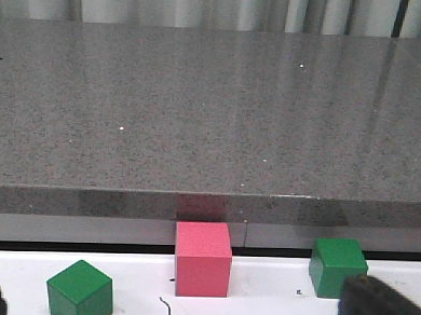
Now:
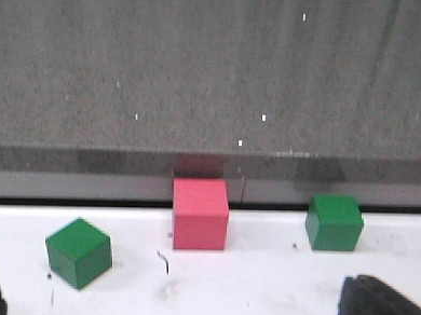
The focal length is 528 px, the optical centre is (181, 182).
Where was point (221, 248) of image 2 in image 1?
[224, 294]
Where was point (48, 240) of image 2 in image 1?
[49, 281]
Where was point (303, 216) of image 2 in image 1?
[307, 261]
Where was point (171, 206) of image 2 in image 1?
[173, 250]
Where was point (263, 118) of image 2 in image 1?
[264, 161]
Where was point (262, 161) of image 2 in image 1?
[265, 204]
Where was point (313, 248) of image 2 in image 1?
[317, 294]
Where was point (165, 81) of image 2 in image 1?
[168, 126]
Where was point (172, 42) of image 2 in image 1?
[174, 89]
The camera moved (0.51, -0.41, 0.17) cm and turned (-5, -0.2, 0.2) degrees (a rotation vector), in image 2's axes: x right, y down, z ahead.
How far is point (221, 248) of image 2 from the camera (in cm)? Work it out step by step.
Match in image 1: (224, 294)
Lens distortion: small
Corrected for the turn = (224, 294) rotated by (5, 0.2, -0.2) degrees = (226, 246)
Shift in x = 226 - 221 = 5 px, too small to triangulate
Depth ≈ 60.5 cm
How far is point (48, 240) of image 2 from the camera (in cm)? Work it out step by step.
Match in image 1: (49, 281)
Lens distortion: small
Corrected for the turn = (49, 281) rotated by (5, 0.2, -0.2) degrees = (53, 234)
Shift in y = 234 - 240 = -6 px, too small to triangulate
Depth ≈ 54.3 cm
